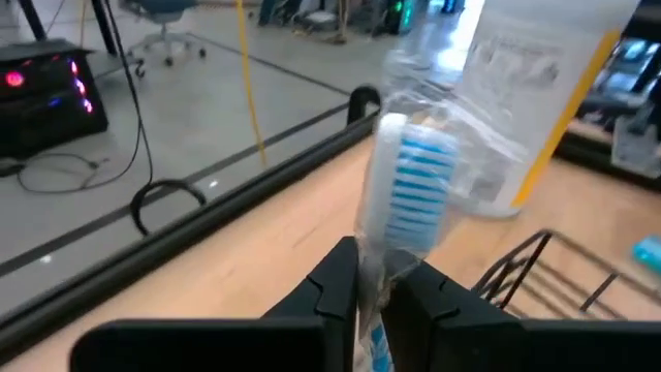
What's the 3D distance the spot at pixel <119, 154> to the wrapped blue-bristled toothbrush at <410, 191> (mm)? ~2153 mm.
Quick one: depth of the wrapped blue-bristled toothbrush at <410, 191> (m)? ~0.076 m.
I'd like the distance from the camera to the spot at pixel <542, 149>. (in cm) ~29.5 cm.
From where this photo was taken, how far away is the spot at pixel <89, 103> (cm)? ~194.0 cm.
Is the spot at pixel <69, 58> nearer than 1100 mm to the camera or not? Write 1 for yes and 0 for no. 0
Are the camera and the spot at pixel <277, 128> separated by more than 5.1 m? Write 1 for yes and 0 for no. 0
